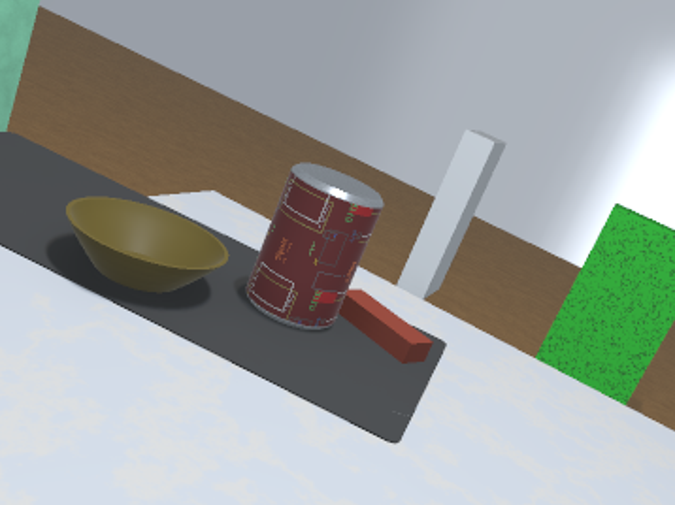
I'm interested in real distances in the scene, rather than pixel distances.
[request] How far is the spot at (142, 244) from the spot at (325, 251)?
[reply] around 5.7 inches
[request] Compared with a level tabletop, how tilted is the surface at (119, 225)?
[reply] around 50°
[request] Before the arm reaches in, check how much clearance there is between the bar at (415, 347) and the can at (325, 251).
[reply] around 0.5 inches
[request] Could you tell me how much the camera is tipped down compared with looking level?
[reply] around 16°
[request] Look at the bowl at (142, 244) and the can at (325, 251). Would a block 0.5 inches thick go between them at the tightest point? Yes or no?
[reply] yes
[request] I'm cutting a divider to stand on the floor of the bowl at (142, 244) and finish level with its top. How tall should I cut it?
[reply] around 1.2 inches
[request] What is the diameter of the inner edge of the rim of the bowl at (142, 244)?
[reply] around 4.3 inches
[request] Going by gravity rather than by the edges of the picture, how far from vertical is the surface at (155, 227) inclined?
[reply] around 39°
